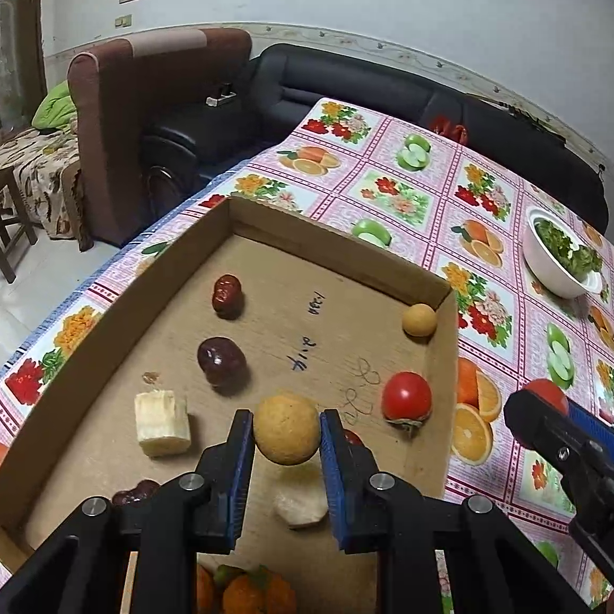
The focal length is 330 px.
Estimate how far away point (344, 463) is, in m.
0.089
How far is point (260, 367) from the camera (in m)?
0.207
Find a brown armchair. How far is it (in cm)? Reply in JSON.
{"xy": [126, 79], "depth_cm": 78.0}
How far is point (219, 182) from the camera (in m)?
0.345
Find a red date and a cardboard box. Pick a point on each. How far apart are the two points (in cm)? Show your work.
Red date: pixel (226, 299), depth ≈ 21.7 cm
Cardboard box: pixel (76, 447), depth ≈ 15.7 cm
Gap across the image ≈ 12.4 cm
Depth gap = 21.7 - 15.7 = 6.0 cm
Total distance = sqrt(gap across the image^2 + depth gap^2) = sqrt(12.4^2 + 6.0^2) = 13.8 cm
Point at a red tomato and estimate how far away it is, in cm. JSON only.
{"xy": [406, 397], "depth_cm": 18.3}
